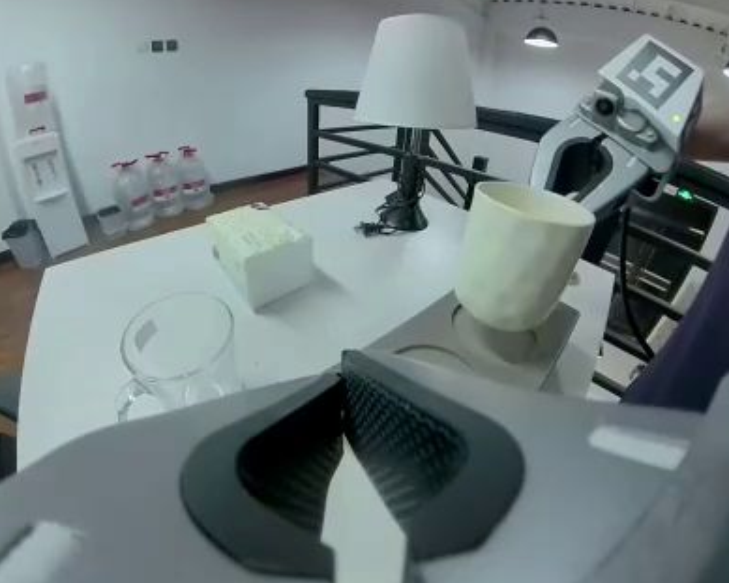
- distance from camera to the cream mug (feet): 0.6
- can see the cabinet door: no
